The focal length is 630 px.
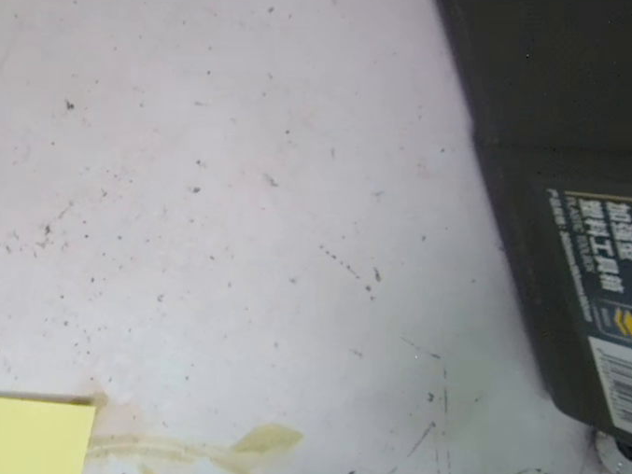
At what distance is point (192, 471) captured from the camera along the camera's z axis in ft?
0.736

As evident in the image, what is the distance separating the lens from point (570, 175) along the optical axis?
0.839 ft

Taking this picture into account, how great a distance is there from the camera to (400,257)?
27.2cm

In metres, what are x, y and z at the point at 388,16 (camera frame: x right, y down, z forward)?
(0.024, -0.076, 0.249)

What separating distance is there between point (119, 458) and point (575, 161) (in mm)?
178

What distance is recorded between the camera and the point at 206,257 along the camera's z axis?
0.215 metres

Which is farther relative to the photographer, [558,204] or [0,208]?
[558,204]

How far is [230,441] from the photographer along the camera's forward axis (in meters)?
0.233

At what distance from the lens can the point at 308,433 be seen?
25.5 cm

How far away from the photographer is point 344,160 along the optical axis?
247 mm

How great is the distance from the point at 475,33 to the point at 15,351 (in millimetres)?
189

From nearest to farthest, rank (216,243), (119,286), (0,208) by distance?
(0,208) < (119,286) < (216,243)

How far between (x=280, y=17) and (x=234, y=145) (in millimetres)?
44

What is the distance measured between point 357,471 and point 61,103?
0.180 metres

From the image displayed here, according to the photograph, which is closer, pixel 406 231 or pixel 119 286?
pixel 119 286

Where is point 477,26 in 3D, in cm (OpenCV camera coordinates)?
(5.2, -7.0, 24.8)

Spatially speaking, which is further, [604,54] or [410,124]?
[410,124]

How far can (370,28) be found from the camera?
9.64 inches

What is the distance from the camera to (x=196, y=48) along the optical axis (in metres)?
0.201

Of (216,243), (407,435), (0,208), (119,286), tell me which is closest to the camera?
(0,208)

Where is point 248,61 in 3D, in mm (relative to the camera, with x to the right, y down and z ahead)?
(-23, -55, 214)

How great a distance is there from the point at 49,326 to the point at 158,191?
5.3cm
